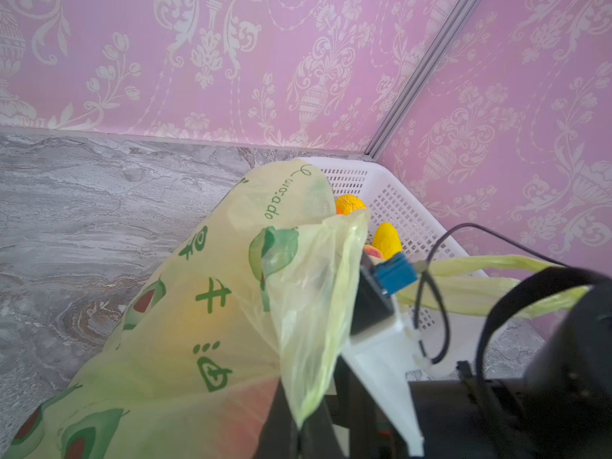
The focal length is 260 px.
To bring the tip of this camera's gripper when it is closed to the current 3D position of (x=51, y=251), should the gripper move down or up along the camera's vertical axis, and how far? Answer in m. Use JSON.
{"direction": "up", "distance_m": 0.026}

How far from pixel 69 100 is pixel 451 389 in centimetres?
59.9

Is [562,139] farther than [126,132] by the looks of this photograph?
Yes

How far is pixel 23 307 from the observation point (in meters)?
0.246

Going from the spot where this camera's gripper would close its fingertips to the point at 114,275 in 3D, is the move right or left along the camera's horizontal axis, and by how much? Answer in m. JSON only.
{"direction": "left", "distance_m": 0.224}

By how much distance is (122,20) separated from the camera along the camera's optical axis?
0.371 meters

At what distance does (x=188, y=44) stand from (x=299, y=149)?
339 millimetres

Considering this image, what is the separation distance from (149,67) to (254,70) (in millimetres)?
191

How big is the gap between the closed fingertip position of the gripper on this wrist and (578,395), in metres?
0.097

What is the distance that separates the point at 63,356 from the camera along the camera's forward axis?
0.236 meters

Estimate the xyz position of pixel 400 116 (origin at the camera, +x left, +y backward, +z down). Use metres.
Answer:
(-0.302, -0.828, -0.339)

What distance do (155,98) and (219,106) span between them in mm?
121

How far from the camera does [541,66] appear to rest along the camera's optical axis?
581 millimetres

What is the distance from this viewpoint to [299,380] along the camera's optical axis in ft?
0.241

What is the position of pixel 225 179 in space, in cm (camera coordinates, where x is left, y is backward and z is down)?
(15.5, -49.2, -9.0)

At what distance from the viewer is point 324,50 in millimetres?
567

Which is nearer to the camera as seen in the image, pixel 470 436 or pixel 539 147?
pixel 470 436

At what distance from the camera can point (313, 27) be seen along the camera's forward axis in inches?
20.42

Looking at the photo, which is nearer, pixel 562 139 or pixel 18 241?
pixel 18 241

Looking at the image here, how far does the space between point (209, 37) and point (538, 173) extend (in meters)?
0.750

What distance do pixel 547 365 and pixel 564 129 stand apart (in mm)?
695

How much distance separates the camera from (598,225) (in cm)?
54.6

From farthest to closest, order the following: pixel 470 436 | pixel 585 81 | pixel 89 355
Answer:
pixel 585 81, pixel 89 355, pixel 470 436

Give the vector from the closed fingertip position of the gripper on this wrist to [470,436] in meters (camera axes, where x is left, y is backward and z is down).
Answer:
(-0.083, -0.034, 0.045)

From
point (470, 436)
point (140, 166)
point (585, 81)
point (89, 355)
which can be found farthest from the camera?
point (585, 81)

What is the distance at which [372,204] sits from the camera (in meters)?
0.585

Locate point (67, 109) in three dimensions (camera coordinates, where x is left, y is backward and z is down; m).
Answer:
(0.393, -0.410, -0.184)
